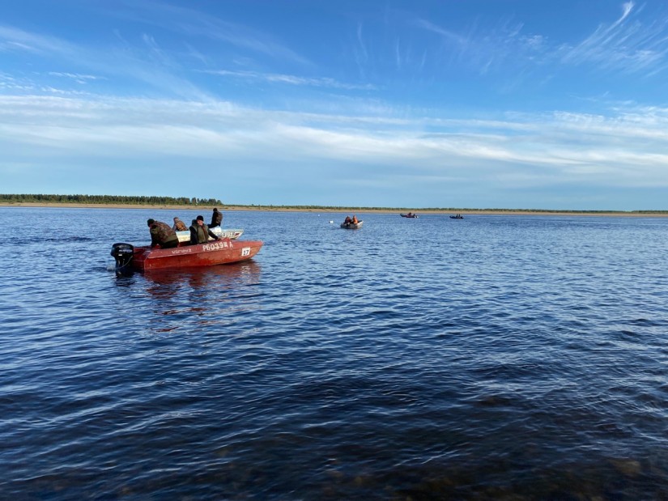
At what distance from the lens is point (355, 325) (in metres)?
12.8

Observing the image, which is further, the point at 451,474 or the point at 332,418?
the point at 332,418

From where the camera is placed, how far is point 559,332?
12.1 metres

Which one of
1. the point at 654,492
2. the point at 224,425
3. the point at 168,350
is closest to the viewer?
the point at 654,492

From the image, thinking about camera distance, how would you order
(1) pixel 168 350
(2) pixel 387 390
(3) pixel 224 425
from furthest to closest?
(1) pixel 168 350 > (2) pixel 387 390 > (3) pixel 224 425

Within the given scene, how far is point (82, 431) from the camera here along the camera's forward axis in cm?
670

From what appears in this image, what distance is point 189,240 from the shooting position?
80.7ft

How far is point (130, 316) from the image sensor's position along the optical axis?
14.0 metres

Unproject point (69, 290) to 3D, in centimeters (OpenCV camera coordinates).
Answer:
(-975, 146, 1775)

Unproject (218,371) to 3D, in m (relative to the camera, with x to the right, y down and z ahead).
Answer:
(-2.21, 2.30, 9.20)

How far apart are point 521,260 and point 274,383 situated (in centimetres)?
2561

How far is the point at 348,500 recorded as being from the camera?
521cm

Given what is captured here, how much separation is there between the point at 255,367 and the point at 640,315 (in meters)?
11.6

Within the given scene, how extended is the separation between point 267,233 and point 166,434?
52.0 meters

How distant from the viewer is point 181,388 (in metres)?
8.29

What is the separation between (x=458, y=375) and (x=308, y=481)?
4.32m

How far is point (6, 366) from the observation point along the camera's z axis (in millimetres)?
9305

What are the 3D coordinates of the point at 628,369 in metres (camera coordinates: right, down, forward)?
(5.66, 2.29, 9.27)

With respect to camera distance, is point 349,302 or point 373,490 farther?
point 349,302

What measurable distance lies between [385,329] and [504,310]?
4583 mm

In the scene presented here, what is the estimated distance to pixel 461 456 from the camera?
6094 millimetres

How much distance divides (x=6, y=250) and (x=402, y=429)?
33198 millimetres

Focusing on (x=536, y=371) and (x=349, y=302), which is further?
(x=349, y=302)
